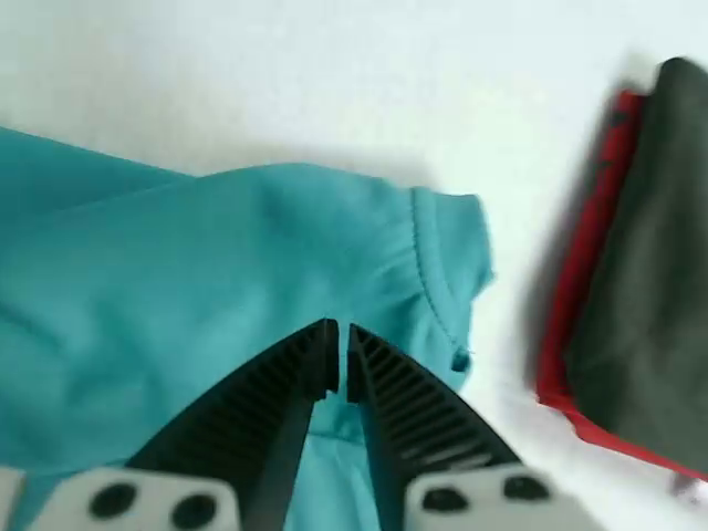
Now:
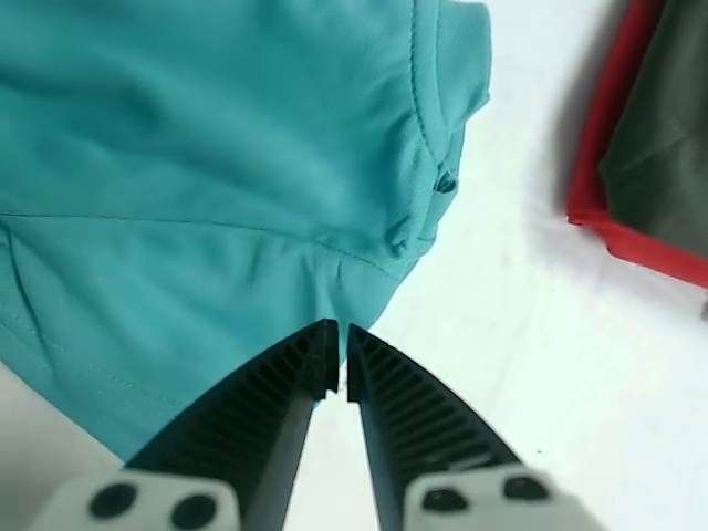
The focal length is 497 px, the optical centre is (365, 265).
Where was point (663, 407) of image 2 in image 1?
out of view
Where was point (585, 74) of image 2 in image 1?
[549, 261]
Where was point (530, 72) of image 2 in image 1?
[498, 259]
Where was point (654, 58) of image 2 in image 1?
[610, 261]
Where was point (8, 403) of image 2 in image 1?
out of view
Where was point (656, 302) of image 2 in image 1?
[626, 478]
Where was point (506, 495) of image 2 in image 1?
on the gripper
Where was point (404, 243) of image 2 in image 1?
hidden
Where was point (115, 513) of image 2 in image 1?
on the gripper
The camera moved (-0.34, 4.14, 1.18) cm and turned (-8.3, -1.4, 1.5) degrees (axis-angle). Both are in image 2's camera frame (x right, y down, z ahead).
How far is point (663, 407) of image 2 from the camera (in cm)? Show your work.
In image 1: out of view, so can't triangulate
Estimated depth ≈ 21.5 cm
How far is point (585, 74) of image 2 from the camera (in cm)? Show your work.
In image 1: (549, 261)
Lens distortion: small
Without the rotation = (549, 261) rotated by (8.3, 1.4, -1.5) degrees = (564, 183)
Disparity in y = 183 − 74 = 109 px
Pixels from centre = 183 − 265 = -82 px
Depth = (focal length × move down − pixels from centre × move ahead) / disparity = (497 × 4.14 − (-82) × 1.18) / 109 = (2057.58 − (-96.76)) / 109 = 2154.34 / 109 = 19.8 cm
